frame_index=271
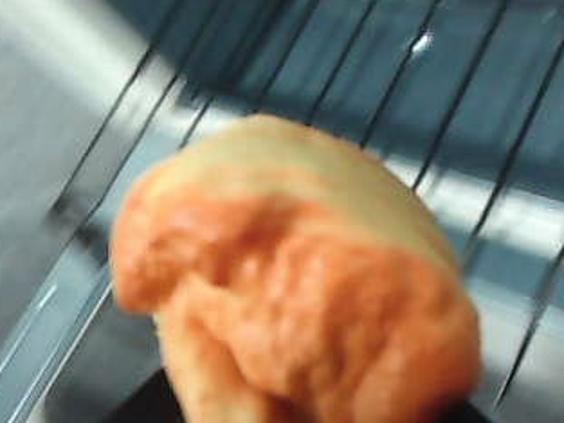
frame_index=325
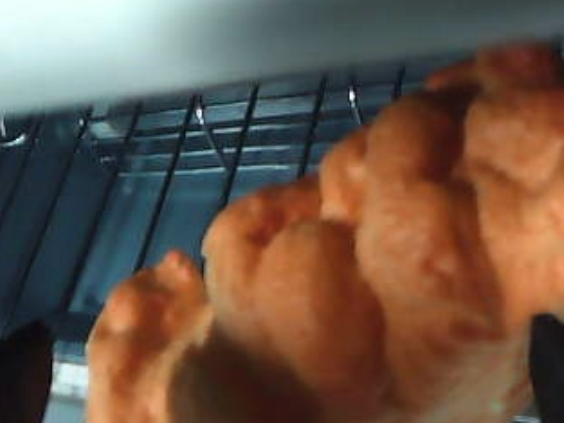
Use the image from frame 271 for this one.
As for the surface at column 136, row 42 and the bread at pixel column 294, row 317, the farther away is the surface at column 136, row 42.
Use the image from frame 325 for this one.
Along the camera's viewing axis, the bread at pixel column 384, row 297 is 12 cm out.
